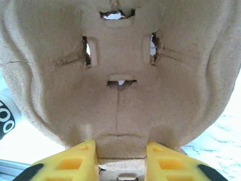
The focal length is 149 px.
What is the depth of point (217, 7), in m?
0.061
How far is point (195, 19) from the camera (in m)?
0.070
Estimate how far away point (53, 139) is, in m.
0.089
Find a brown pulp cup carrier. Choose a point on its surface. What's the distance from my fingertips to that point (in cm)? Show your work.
Where the fingertips would meet: pixel (121, 149), depth ≈ 9.3 cm
Brown pulp cup carrier: pixel (120, 67), depth ≈ 10.3 cm
Forward = object depth − fingertip depth = 10.3 − 9.3 = 1.0 cm
Right of the fingertips ≈ 0.0 cm
Down from the fingertips ≈ -5.2 cm
Straight-line distance = √(forward² + right² + down²) = √(1.0² + 0.0² + (-5.2)²) = 5.3 cm
